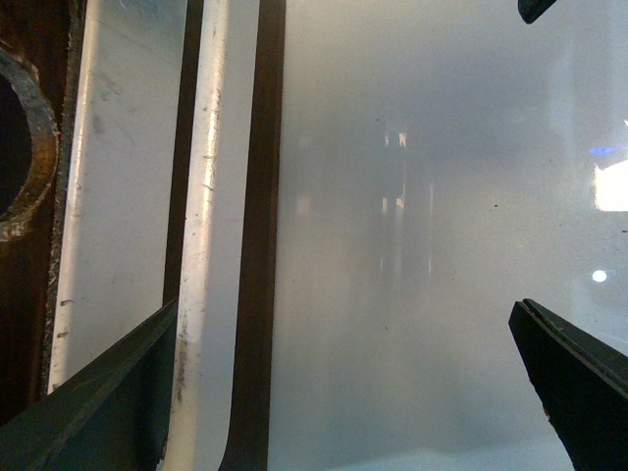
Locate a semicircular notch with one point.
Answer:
(20, 147)

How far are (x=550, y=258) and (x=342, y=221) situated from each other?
12.4cm

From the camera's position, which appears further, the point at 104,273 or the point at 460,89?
the point at 460,89

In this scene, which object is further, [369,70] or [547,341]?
[369,70]

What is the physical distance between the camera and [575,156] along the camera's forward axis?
0.690 feet

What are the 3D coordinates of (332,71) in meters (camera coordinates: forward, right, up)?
(0.286, 0.013, 0.124)

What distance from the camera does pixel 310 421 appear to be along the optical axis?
10.27 inches

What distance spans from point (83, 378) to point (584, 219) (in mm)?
231

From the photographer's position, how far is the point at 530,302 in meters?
0.099

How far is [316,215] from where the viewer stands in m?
0.276

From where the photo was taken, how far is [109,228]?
94 millimetres

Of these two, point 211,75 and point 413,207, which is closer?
point 211,75

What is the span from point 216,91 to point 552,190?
7.66 inches

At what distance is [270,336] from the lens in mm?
262

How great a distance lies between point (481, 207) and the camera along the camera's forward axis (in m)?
0.228

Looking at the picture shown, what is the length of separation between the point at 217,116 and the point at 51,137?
0.039 meters

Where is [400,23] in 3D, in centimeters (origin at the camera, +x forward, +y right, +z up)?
(26.6, 6.0, 14.9)

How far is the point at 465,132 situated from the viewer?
0.238m
